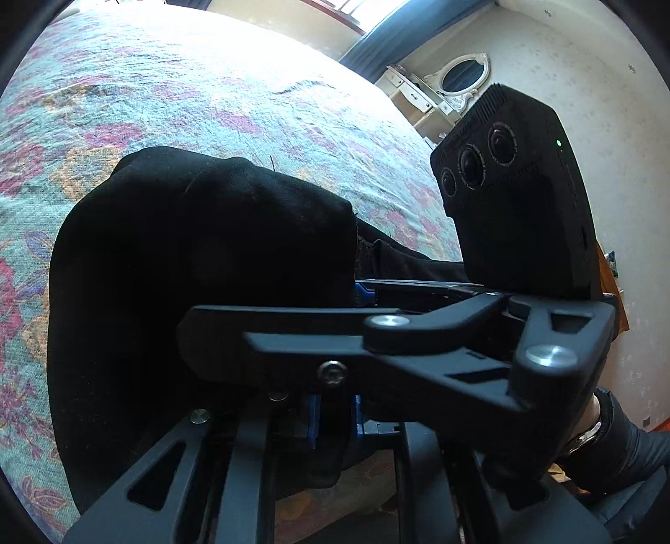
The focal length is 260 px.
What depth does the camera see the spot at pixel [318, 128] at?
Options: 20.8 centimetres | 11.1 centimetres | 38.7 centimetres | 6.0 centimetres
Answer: 38.7 centimetres
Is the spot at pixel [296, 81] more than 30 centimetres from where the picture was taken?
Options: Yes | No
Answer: Yes
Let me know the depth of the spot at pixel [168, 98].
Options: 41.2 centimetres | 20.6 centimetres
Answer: 20.6 centimetres
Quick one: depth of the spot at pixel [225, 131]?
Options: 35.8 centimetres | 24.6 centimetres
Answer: 24.6 centimetres
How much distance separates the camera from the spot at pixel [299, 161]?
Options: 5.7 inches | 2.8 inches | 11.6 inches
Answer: 11.6 inches
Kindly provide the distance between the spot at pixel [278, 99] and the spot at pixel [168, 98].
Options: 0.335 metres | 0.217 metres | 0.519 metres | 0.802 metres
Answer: 0.217 metres
